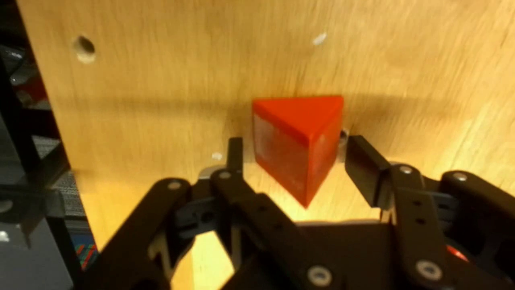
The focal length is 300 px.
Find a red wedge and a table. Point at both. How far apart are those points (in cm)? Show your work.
Red wedge: pixel (299, 145), depth ≈ 13.1 cm
Table: pixel (181, 61), depth ≈ 13.9 cm
Difference in the image plane ≈ 6.8 cm
Depth difference = 13.9 - 13.1 = 0.8 cm
Total distance = √(difference in the image plane² + depth difference²) = √(6.8² + 0.8²) = 6.8 cm
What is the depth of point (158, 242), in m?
0.09
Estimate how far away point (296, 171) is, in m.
0.14
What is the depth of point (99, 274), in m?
0.07
